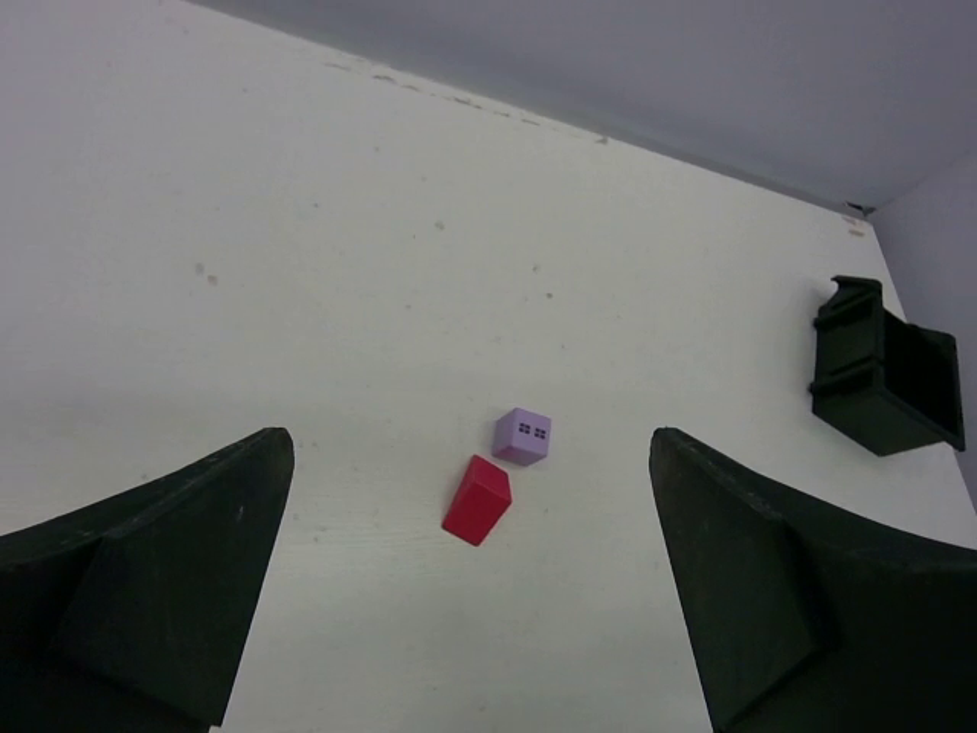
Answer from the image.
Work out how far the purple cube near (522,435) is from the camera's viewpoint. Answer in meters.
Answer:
about 0.411 meters
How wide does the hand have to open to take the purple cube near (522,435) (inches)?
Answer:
about 1.5 inches
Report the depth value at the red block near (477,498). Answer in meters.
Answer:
about 0.386 meters
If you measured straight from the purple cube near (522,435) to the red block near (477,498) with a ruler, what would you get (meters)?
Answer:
about 0.055 meters
